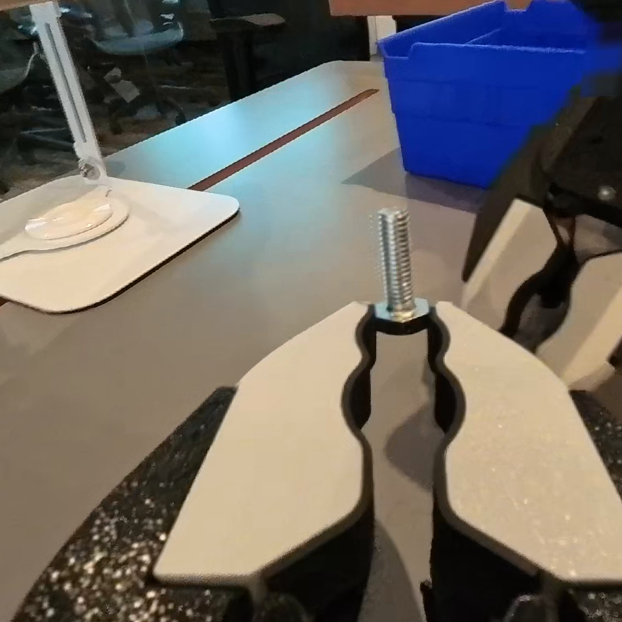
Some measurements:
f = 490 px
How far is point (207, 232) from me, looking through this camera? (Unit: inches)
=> 15.8 in from the camera.
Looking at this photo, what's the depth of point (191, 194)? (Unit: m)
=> 0.461 m, roughly.
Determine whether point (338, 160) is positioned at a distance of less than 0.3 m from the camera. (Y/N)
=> N
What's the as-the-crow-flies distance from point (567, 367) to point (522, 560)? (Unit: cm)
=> Somewhere around 12.7 cm.
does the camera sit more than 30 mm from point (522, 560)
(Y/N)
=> Y
